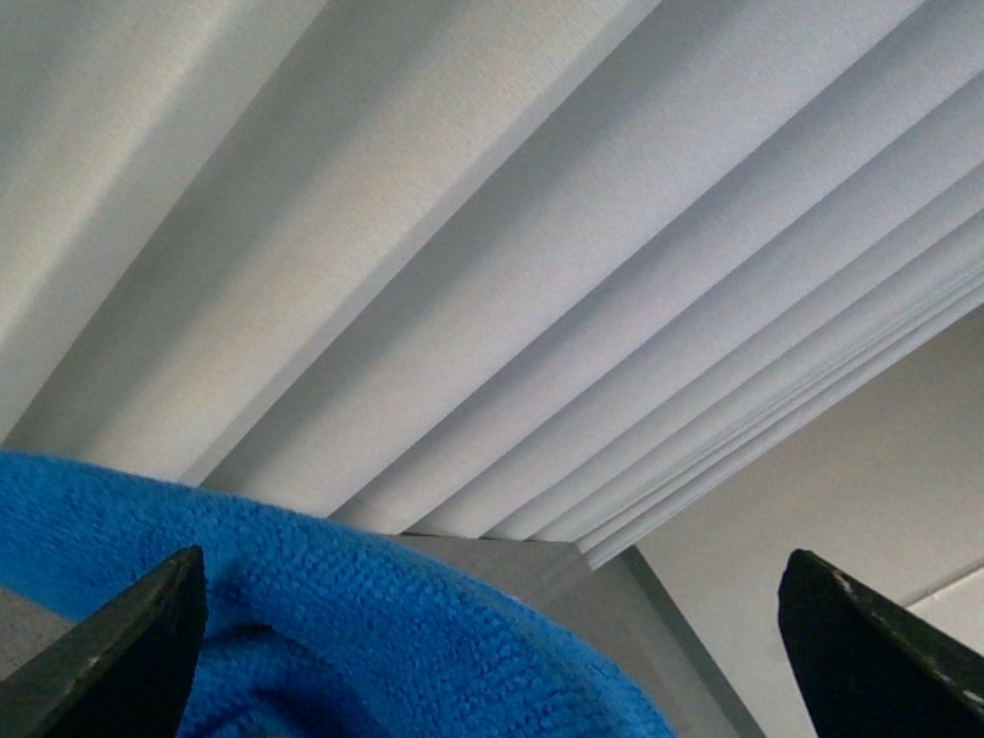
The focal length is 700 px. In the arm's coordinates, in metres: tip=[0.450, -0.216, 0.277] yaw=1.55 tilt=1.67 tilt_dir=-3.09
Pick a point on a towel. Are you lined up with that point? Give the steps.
Towel: at (455, 717)
Going straight down, the gripper lands at: (372, 688)
Offset right in the image ~ 0.003 m
Offset up in the image ~ -0.016 m
Image right, in the arm's axes = (cos(yaw), sin(yaw)) = (cos(1.55), sin(1.55)) = (0.021, 1.000)
Image up, in the arm's axes = (-sin(yaw), cos(yaw)) = (-1.000, 0.021)
Move = offset right * image right + offset up * image up = 0.003 * (0.021, 1.000) + (-0.016) * (-1.000, 0.021) = (0.016, 0.003) m
New position = tip + move = (0.450, -0.216) + (0.016, 0.003) = (0.466, -0.213) m
Distance to move = sqrt(0.016**2 + 0.003**2) = 0.016 m
Lined up (within 0.02 m)? 0.016 < 0.02, so yes
